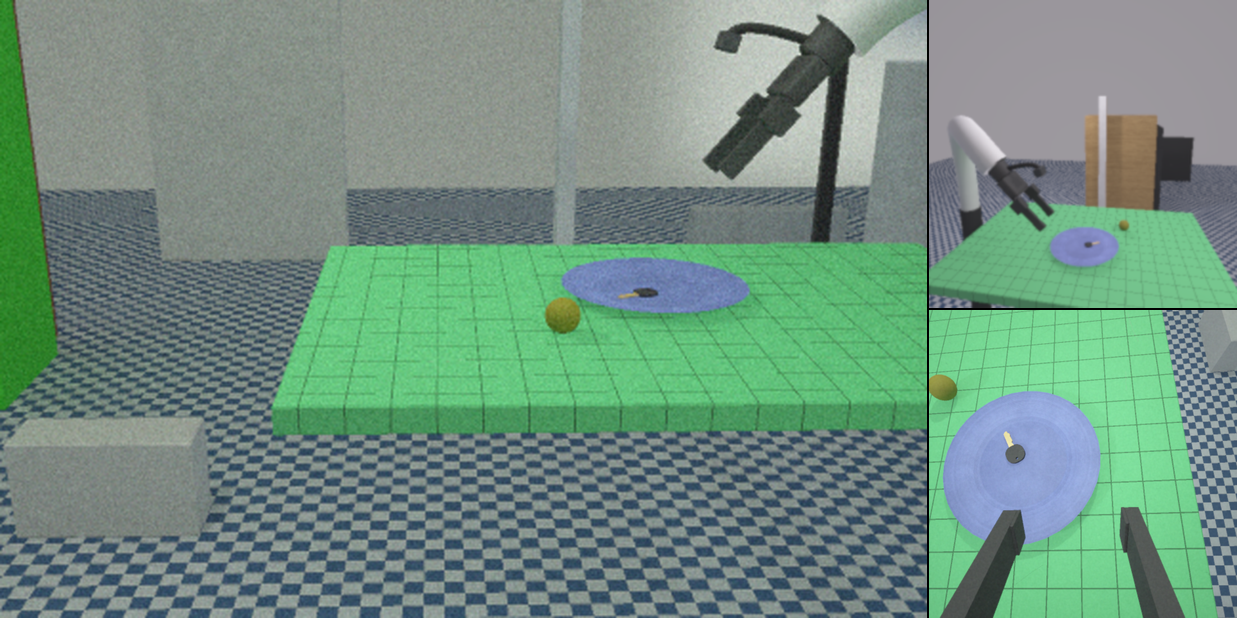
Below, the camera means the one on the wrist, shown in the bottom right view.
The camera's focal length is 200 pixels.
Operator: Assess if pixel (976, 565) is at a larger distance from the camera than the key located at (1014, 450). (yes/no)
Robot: no
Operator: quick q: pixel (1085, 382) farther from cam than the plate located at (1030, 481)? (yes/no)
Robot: yes
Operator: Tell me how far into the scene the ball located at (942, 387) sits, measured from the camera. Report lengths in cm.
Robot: roughly 31.8 centimetres
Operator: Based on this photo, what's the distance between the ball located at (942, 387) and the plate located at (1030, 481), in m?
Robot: roughly 0.205 metres
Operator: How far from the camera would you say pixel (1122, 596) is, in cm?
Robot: roughly 24.0 centimetres
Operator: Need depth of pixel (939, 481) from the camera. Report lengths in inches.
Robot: roughly 12.1 inches
